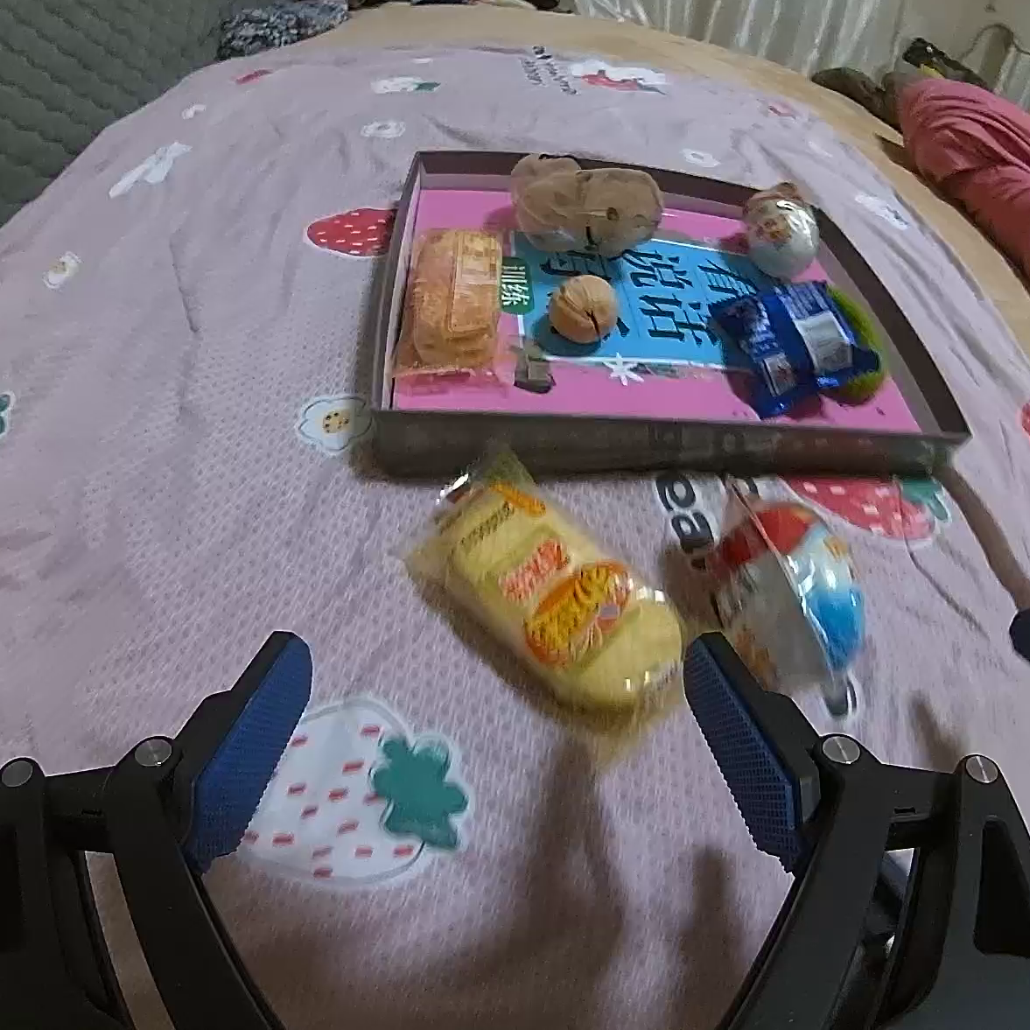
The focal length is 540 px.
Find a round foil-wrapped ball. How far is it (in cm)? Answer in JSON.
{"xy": [586, 301], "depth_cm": 23.0}
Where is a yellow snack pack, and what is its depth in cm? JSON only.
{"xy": [577, 613], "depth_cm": 15.0}
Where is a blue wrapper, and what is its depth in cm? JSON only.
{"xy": [800, 344], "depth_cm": 22.4}
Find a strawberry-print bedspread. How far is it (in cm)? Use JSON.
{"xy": [105, 471], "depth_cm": 18.6}
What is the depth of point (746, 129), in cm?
47.0
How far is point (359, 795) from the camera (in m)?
0.135
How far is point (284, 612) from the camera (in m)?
0.166
